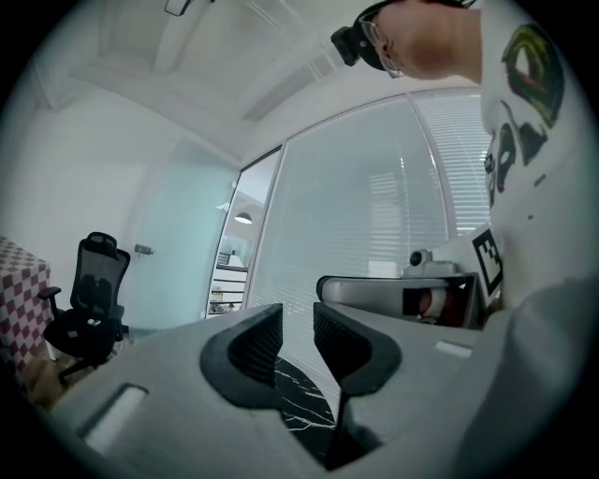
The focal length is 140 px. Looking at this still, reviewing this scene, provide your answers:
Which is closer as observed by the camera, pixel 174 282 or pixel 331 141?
pixel 331 141

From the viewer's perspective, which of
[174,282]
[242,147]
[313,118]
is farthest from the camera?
[242,147]

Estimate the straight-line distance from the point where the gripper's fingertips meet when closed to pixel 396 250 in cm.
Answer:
56.0

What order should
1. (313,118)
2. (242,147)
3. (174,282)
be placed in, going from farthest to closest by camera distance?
(242,147), (174,282), (313,118)

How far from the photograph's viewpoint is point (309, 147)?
105.2 centimetres

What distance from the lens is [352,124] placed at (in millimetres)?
829

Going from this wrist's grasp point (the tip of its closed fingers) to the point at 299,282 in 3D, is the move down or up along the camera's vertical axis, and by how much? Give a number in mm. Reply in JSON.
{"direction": "down", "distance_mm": 203}

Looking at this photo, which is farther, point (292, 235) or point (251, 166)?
point (251, 166)

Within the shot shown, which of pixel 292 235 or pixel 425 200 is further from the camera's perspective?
pixel 292 235

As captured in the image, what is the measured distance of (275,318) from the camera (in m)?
0.09

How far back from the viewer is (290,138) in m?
1.29

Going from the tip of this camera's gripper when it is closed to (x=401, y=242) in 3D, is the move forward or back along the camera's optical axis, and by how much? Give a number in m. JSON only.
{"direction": "forward", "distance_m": 0.389}

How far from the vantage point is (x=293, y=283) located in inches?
30.73

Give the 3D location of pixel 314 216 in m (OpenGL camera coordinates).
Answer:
(0.095, 0.115, -0.825)

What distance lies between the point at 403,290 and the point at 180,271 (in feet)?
6.41

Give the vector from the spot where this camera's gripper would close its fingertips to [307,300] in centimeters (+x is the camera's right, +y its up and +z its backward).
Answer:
(4.2, -28.6, -58.5)

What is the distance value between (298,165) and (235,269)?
201.5 cm

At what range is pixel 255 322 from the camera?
0.249ft

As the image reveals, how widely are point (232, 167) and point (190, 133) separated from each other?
0.78 meters

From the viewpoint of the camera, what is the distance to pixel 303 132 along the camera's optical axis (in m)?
1.17

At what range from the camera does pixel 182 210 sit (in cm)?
137.7

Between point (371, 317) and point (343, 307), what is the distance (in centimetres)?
2.5

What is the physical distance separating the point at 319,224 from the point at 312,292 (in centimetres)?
36.8

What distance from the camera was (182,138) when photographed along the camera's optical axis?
4.189 feet

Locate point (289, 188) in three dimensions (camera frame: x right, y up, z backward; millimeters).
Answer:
(-63, 365, -1048)

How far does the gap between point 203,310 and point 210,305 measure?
10.6cm

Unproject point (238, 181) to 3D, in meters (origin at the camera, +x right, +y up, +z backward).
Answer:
(-0.908, 0.837, -1.970)
